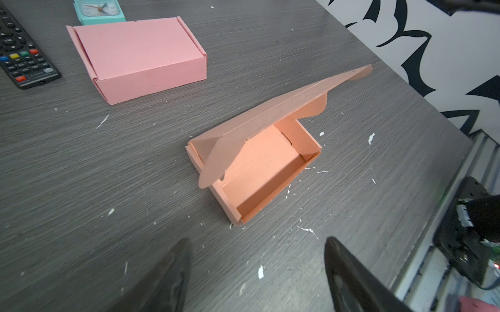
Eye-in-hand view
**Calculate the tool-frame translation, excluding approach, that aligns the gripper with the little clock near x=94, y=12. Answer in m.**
left 0.256 m; up 0.145 m

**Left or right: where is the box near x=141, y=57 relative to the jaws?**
left

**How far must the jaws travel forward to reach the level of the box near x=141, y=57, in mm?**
about 213 mm

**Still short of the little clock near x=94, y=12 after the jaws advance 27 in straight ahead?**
no

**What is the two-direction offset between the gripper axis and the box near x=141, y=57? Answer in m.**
left 0.158 m; up 0.085 m

